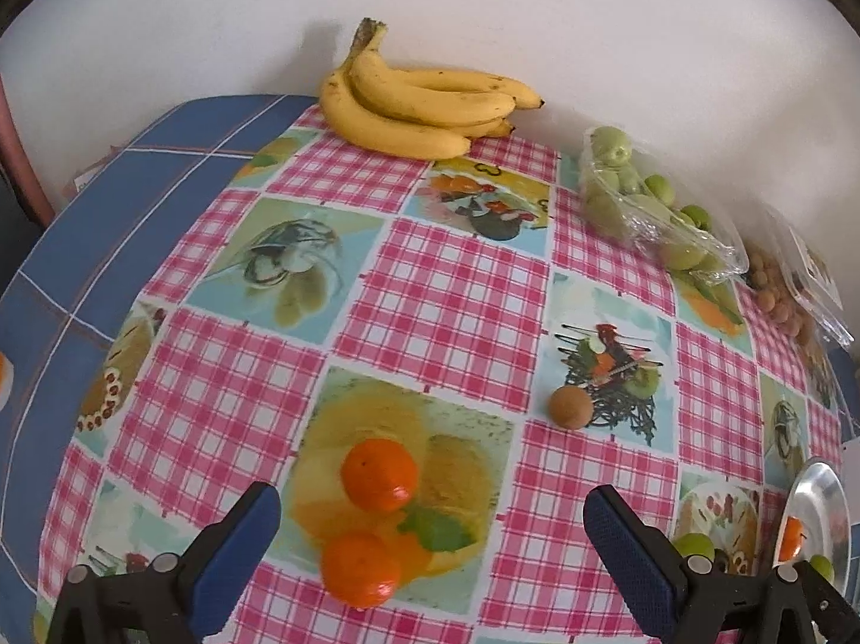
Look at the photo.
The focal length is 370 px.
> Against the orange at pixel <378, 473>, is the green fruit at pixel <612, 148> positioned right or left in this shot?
Right
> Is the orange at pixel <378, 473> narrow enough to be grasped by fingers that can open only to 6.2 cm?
Yes
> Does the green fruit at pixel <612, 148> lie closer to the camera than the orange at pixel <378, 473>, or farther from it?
Farther
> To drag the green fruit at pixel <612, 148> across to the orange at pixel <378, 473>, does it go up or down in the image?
Down
